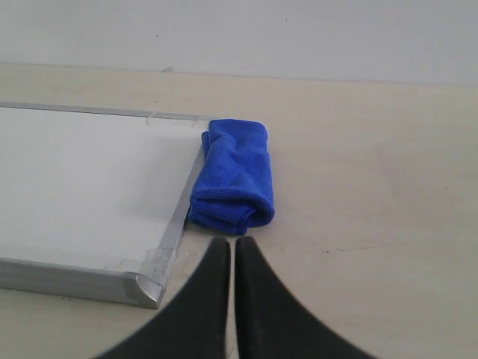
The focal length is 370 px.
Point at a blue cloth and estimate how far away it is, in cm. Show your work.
Position in the image: (233, 174)
Endpoints: (201, 171), (272, 182)
Apparent size = √((272 - 201)² + (182 - 171)²) = 72 px
Actual size ≈ 7.4 cm
Depth = focal length · actual size / apparent size = 370 · 7.4 / 72 = 38.0 cm
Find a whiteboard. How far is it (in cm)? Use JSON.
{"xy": [83, 176], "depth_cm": 42.6}
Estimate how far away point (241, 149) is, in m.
0.407
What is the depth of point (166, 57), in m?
0.661
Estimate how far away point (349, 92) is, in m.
0.608
